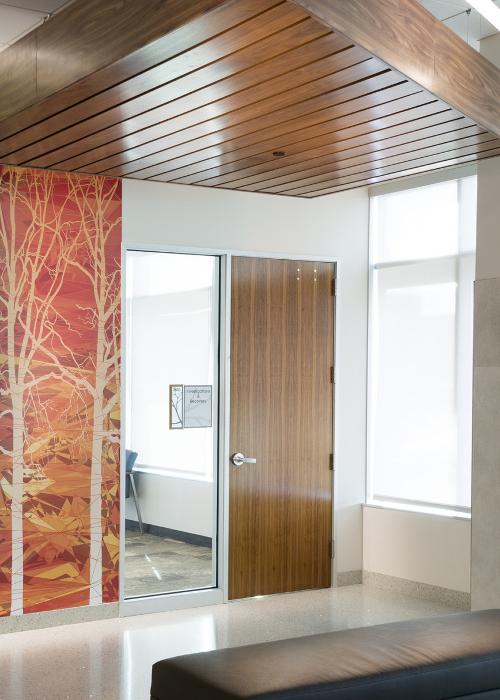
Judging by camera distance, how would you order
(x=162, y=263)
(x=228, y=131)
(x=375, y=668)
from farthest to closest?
1. (x=162, y=263)
2. (x=228, y=131)
3. (x=375, y=668)

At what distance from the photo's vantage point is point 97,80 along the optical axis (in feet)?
11.3

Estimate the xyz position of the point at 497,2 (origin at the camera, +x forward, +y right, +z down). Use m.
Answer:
(4.78, 1.40, -1.97)

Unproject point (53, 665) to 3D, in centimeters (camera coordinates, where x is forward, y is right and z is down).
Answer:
(488, -114, 183)

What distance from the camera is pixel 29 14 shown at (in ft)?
15.9

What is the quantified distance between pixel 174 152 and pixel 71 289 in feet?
5.12

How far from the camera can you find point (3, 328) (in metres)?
5.53

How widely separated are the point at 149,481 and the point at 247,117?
10.0ft

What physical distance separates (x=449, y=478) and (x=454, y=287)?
1.47 meters

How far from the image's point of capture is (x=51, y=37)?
372 centimetres

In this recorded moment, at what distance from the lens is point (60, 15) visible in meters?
3.67

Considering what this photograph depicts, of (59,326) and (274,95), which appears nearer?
(274,95)

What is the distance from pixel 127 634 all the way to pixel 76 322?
6.94 feet

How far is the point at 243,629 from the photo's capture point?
564cm

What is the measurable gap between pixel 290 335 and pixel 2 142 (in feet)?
9.71

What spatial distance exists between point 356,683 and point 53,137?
3024 mm

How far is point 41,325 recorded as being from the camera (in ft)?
18.6

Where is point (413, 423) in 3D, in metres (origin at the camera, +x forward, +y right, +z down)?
(6.79, 1.31, 0.59)

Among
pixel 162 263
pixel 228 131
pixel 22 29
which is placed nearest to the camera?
pixel 228 131

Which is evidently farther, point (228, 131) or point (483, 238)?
point (483, 238)

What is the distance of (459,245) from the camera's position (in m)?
6.47

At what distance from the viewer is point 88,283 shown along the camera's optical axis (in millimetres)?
5864

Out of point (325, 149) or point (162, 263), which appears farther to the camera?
point (162, 263)
